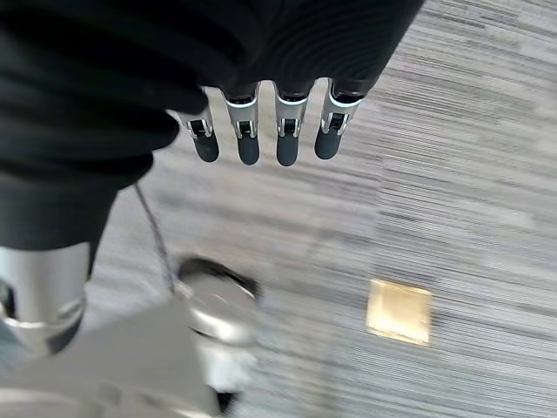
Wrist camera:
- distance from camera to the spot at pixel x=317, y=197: 55 cm
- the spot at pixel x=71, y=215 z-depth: 10 cm
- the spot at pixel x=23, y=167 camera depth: 8 cm
